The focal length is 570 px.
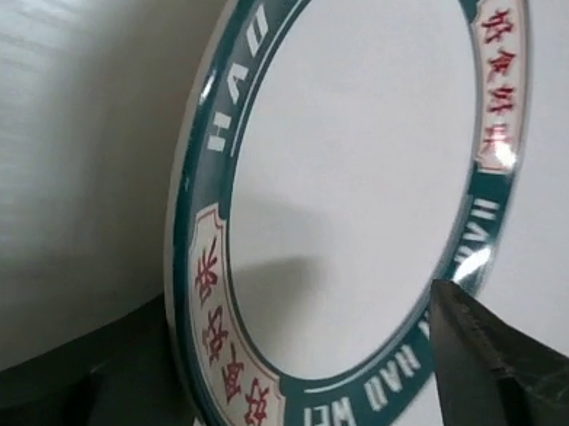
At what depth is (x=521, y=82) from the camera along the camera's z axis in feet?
0.726

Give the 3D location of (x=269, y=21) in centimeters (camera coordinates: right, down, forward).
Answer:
(-0.3, -3.8, 11.5)

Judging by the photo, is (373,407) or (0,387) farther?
(373,407)

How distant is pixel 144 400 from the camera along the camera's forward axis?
0.346 feet

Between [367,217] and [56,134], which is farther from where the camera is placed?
[367,217]

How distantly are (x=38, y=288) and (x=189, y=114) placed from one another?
4.9cm

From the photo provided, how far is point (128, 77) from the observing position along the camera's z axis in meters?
0.118

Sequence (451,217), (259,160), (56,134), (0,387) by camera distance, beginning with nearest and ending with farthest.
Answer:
(0,387) < (56,134) < (259,160) < (451,217)

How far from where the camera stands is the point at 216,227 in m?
0.121

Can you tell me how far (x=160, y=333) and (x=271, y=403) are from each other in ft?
0.205

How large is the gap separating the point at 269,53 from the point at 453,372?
0.258 ft

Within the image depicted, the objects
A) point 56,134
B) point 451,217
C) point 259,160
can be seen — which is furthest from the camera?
point 451,217

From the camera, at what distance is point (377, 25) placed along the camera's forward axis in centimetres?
15.9

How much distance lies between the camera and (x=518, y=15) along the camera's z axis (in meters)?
0.202

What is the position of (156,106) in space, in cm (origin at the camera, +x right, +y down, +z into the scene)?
(-2.7, -2.2, 12.5)

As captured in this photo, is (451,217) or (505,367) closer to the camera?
(505,367)

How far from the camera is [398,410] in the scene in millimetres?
211

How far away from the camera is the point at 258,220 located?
5.93 inches

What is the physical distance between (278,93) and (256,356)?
73mm

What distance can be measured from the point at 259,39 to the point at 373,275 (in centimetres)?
10.9

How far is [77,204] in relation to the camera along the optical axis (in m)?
0.118

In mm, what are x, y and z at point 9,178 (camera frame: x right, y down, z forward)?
(-50, -6, 108)

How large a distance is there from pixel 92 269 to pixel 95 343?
2.9cm
